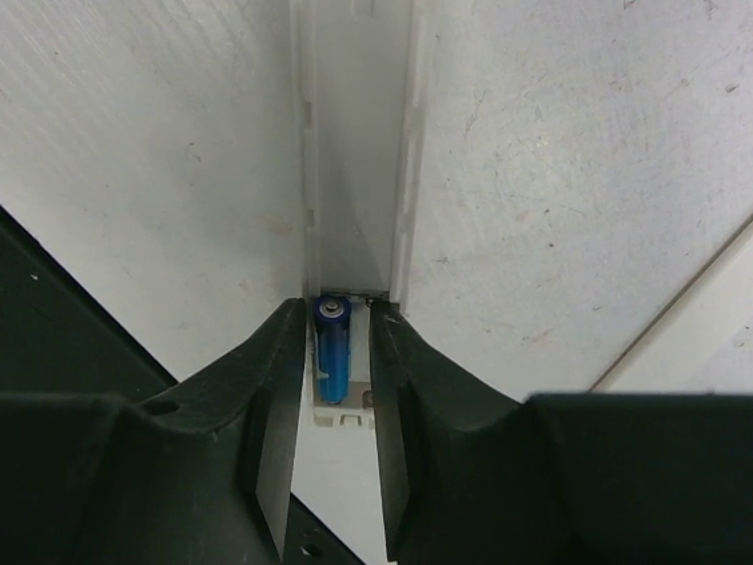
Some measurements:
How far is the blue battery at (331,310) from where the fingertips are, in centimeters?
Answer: About 0.3 centimeters from the blue battery at (331,310).
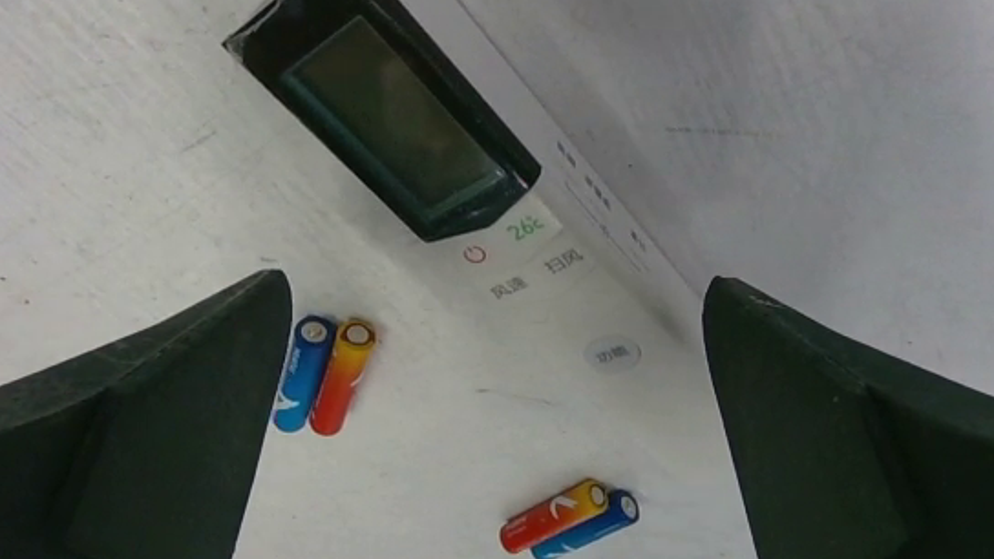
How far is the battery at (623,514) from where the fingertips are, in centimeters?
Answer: About 11.7 centimeters from the battery at (623,514).
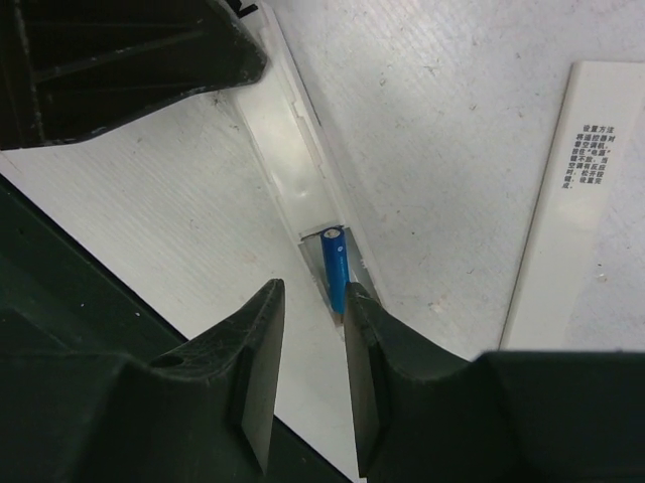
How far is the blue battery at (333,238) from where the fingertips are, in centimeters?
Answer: About 2.7 centimeters from the blue battery at (333,238).
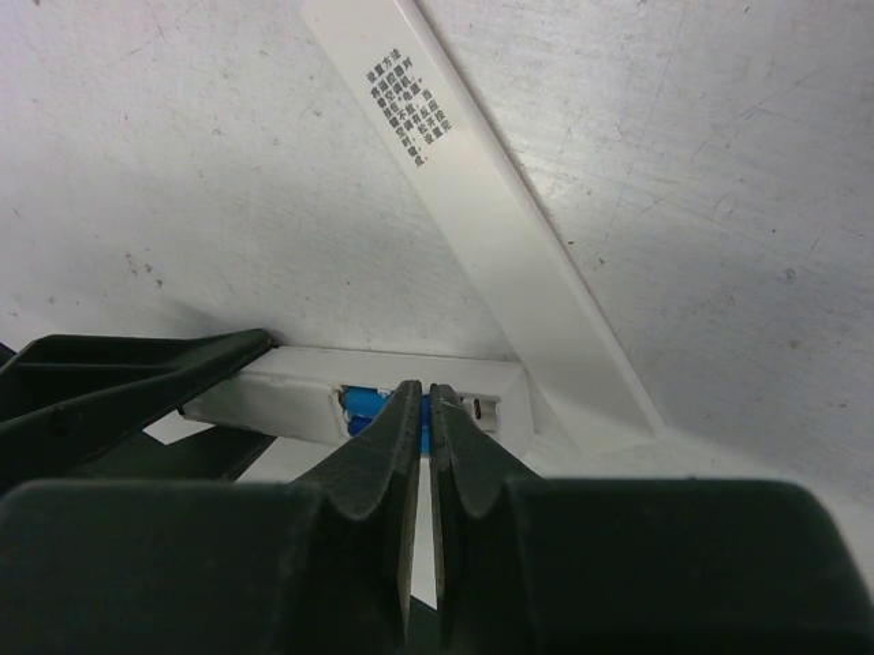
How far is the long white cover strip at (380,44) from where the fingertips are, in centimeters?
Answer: About 9.2 centimeters from the long white cover strip at (380,44).
